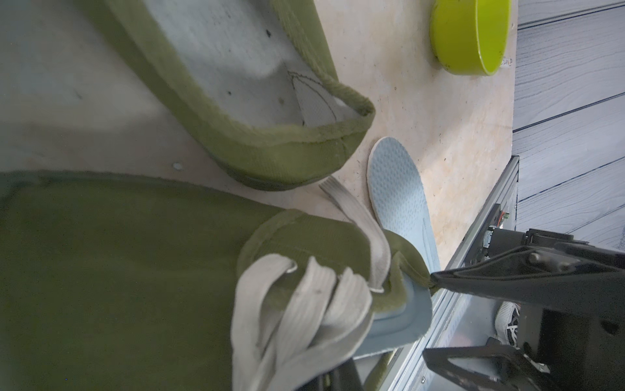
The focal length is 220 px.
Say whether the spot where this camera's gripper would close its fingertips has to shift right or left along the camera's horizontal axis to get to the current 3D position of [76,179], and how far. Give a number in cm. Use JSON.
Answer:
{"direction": "left", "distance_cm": 9.4}

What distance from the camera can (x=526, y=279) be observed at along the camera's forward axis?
125 mm

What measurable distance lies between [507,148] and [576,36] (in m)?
0.23

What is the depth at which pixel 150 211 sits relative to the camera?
0.312 ft

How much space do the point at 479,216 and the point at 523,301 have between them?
0.38 meters

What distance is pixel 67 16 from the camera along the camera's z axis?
0.08 meters

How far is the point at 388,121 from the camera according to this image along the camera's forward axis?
21.2 centimetres

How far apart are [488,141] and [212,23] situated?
49.8 centimetres

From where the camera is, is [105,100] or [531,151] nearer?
[105,100]

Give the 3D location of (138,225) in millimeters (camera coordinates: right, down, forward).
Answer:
(-77, 8, 93)

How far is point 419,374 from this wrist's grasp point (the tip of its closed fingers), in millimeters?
339

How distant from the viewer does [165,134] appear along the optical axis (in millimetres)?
101

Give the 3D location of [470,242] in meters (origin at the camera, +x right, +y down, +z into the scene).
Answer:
(0.278, 0.065, 0.399)

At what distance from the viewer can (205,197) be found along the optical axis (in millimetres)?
110

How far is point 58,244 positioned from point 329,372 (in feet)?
0.35

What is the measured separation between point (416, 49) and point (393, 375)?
0.36 metres

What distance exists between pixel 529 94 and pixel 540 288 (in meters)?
0.65

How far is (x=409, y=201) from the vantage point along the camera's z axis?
0.25 m

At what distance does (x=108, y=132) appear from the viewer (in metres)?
0.09

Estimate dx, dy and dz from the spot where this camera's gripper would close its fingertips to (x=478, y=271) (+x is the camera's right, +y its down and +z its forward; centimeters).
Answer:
(10.9, -0.8, 5.3)

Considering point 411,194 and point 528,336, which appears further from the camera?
point 411,194

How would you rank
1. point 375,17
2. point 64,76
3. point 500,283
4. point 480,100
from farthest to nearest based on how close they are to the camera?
point 480,100 > point 375,17 > point 500,283 > point 64,76

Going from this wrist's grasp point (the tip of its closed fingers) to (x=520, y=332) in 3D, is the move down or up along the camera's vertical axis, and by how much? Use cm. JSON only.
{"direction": "down", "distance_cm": 3.8}

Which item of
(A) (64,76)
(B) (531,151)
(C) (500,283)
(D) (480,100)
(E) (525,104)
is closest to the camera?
(A) (64,76)

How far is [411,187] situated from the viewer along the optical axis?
0.25 metres

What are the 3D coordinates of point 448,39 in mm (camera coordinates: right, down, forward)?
(130, -155, 219)
